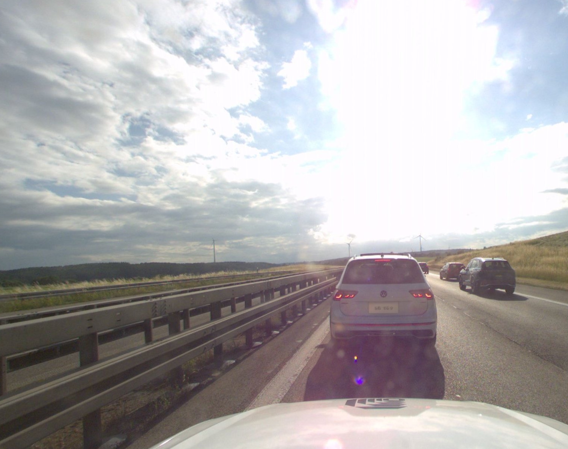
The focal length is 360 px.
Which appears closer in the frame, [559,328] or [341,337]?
[341,337]

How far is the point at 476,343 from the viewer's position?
5.73 m

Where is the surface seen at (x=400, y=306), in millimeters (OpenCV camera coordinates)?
(1857, 1285, 5456)

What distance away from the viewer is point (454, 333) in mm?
6705

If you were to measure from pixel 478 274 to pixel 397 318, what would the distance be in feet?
36.4

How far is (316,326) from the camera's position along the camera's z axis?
8694mm

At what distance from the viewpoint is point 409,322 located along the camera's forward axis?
514 cm

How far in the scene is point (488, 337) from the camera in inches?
242

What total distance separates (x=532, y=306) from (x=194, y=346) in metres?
10.5

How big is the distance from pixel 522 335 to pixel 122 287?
24.7 metres

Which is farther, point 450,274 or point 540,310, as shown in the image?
point 450,274

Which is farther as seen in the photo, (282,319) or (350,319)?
(282,319)

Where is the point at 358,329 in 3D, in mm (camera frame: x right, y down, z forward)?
(1200, 1643, 5572)

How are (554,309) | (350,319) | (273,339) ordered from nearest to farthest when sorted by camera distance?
(350,319)
(273,339)
(554,309)

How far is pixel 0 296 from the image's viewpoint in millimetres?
18774

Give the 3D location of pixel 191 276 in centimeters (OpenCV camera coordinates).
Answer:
(-805, 486, 3630)

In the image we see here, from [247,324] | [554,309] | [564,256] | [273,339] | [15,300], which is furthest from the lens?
[564,256]

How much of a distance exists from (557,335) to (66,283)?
23.1m

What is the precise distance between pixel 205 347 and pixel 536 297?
1313 centimetres

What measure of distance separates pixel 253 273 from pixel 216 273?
9.83 metres

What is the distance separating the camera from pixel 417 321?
17.0ft

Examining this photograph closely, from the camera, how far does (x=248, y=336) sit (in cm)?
750

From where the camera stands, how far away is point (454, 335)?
656 cm
